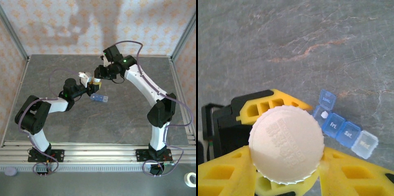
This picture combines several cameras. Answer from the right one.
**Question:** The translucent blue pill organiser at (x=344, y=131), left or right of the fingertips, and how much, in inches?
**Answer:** Approximately 3.8 in to the right.

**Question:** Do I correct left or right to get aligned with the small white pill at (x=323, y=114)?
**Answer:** Going by the photo, right.

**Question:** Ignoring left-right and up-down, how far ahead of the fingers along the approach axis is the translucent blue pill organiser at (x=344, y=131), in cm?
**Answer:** About 14.8 cm, forward only.

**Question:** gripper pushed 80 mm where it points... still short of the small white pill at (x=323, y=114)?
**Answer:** yes

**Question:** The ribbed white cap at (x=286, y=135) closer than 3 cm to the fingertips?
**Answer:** yes

